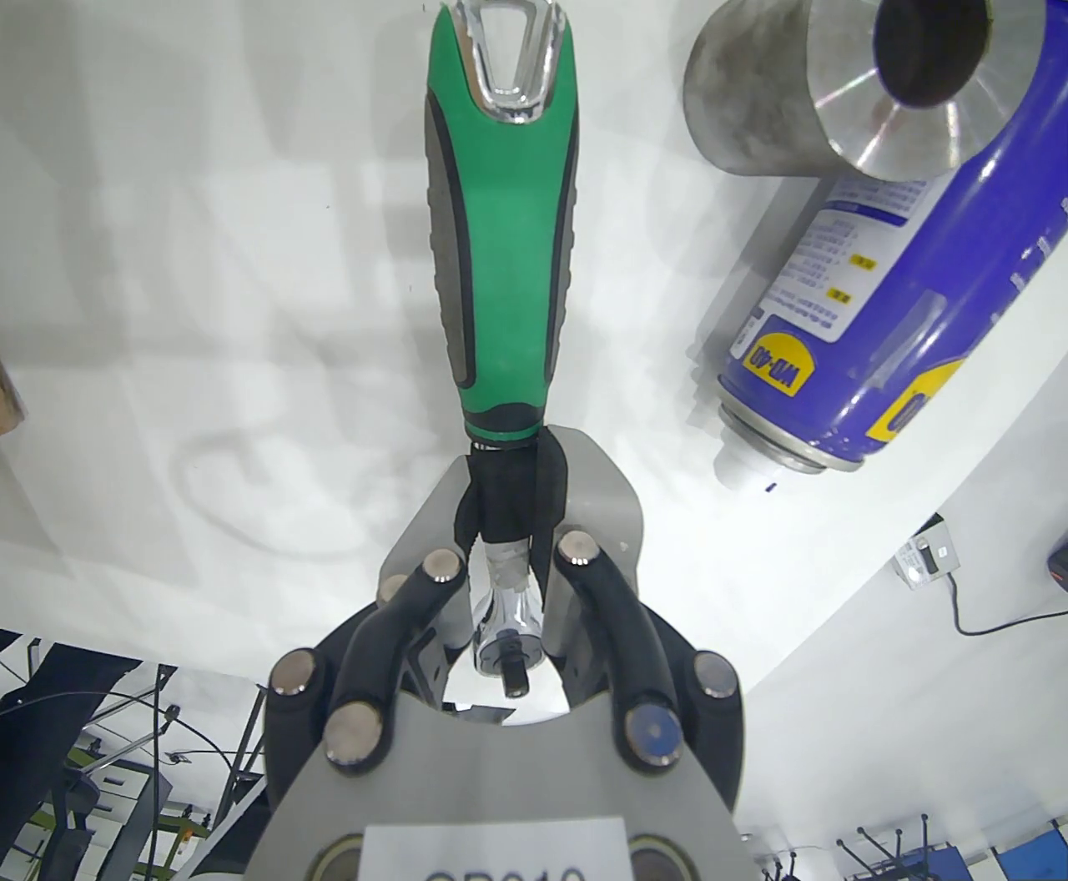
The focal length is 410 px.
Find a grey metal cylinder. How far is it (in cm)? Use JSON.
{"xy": [888, 90], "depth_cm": 4.7}
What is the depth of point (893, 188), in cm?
6.7
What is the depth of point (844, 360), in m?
0.077
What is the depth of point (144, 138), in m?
0.093
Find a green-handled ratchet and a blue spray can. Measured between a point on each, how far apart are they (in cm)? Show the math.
Green-handled ratchet: at (502, 145), depth ≈ 6.1 cm
Blue spray can: at (895, 283), depth ≈ 6.9 cm
Difference across the image ≈ 7.5 cm
Depth difference = 6.9 - 6.1 = 0.8 cm
Total distance = sqrt(difference across the image^2 + depth difference^2) = sqrt(7.5^2 + 0.8^2) = 7.5 cm
